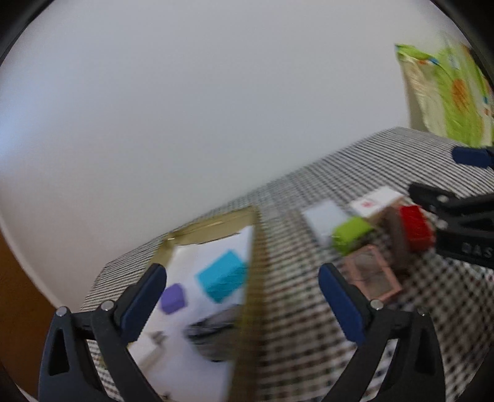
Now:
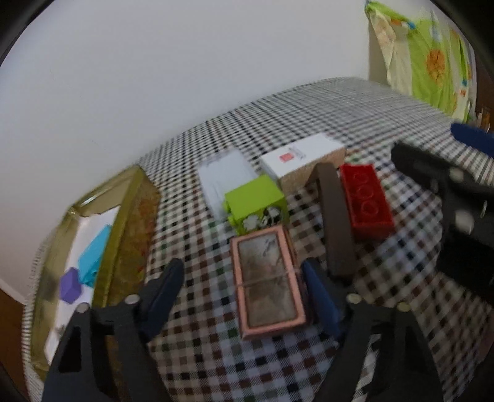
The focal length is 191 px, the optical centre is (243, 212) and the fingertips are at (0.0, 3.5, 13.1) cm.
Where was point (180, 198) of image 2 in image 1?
[286, 235]
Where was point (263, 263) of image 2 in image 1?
[368, 266]
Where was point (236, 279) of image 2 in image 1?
[353, 277]
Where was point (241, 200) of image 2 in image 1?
[347, 231]
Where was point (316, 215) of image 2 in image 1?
[388, 240]
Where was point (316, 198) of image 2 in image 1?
[386, 230]
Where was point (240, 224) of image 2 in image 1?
[345, 247]
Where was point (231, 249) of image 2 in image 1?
[343, 262]
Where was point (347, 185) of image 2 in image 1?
[405, 219]
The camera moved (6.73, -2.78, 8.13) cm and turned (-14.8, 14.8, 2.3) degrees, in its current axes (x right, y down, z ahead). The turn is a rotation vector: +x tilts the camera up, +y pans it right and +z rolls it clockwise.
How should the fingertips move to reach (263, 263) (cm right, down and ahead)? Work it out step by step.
In image 1: (368, 266)
Lens distortion: too large to triangulate
Estimated depth ≈ 11.8 cm
Right of the camera = (x − centre x) × depth ÷ focal length = (263 − 243) × 11.8 ÷ 191 = 1.2 cm
Down from the camera = (y − centre y) × depth ÷ focal length = (263 − 212) × 11.8 ÷ 191 = 3.2 cm
Offset = (right, down, depth) − fingertips = (1.2, 3.2, 11.8) − (0.0, 3.5, 13.1) = (1.2, -0.3, -1.3) cm
Between the fingers? yes
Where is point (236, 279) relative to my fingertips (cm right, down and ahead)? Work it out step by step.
In image 1: (353, 277)
Lens distortion: too large to triangulate
Estimated depth ≈ 11.7 cm
Right of the camera ≈ -0.5 cm
Down from the camera ≈ 4.3 cm
Offset = (right, down, depth) − fingertips = (-0.5, 4.3, 11.7) − (0.0, 3.5, 13.1) = (-0.5, 0.8, -1.4) cm
Between the fingers? yes
